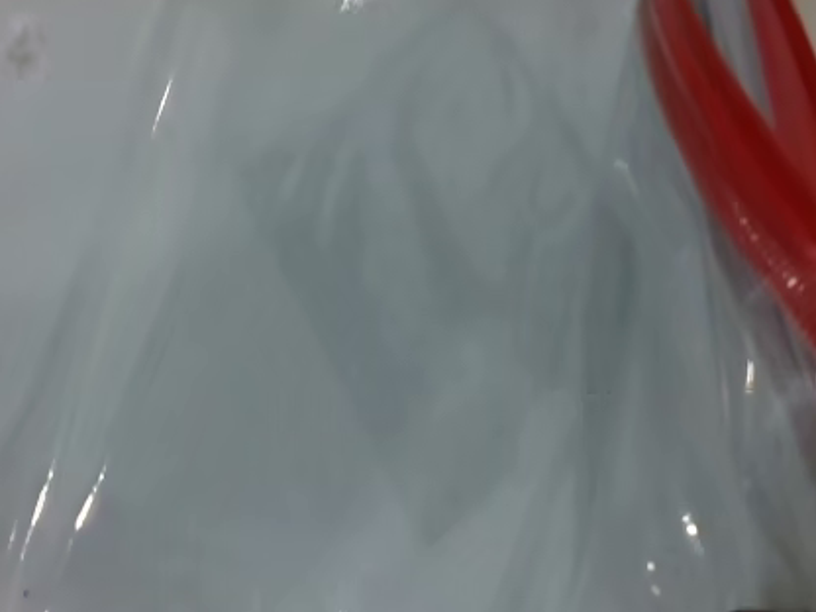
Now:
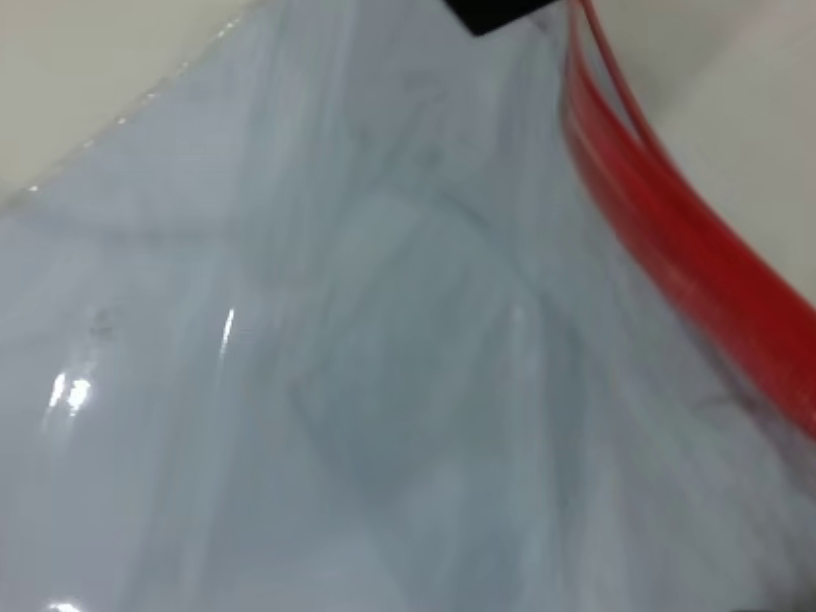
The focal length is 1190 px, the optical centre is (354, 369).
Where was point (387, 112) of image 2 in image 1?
out of view
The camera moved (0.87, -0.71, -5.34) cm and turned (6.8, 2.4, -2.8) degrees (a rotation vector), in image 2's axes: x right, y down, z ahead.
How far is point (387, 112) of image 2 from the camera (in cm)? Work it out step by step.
Match in image 1: out of view, so can't triangulate
Depth ≈ 33.0 cm
